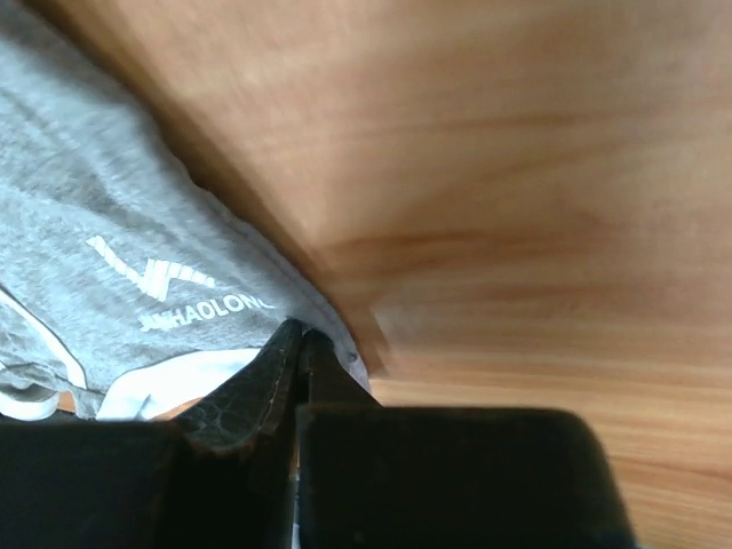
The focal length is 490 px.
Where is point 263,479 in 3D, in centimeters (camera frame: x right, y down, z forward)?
(-1.3, 2.6, 6.2)

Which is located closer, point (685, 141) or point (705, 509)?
point (685, 141)

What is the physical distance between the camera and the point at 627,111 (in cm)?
7.4

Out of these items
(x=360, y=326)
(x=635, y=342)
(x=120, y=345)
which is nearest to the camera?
(x=635, y=342)

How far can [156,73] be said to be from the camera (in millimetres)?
92

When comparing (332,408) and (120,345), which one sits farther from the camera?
(120,345)

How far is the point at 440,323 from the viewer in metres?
0.13

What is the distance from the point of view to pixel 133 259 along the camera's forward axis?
5.39 inches

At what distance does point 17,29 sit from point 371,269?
89mm

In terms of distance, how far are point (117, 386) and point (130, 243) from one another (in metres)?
0.11

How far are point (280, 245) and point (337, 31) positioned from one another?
2.28 inches

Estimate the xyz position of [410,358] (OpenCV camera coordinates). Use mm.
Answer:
(12, 24, 145)

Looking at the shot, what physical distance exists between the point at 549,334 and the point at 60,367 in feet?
0.69

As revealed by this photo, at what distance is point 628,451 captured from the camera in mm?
146

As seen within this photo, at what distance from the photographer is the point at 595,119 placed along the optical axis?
7.6 centimetres

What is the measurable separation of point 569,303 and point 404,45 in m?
0.06

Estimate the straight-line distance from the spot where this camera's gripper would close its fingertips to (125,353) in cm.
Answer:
8.6

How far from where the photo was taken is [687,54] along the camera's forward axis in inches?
2.63

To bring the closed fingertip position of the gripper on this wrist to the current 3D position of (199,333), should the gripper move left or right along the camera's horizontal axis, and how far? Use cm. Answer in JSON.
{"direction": "left", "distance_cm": 3.6}

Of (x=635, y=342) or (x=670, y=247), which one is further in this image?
(x=635, y=342)

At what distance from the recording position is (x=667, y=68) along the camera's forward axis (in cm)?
6.9

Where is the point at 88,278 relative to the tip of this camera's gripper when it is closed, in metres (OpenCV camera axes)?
(-0.071, -0.016, 0.004)

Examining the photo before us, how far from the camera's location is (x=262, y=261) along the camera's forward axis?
4.88 inches

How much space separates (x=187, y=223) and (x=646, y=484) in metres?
0.16

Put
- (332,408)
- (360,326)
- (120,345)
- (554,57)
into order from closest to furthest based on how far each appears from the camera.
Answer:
(332,408) → (554,57) → (360,326) → (120,345)

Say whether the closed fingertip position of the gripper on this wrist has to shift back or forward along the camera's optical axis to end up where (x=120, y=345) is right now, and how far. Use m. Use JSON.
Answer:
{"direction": "forward", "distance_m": 0.035}

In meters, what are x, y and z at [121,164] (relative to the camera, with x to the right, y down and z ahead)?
(-0.056, -0.025, 0.108)
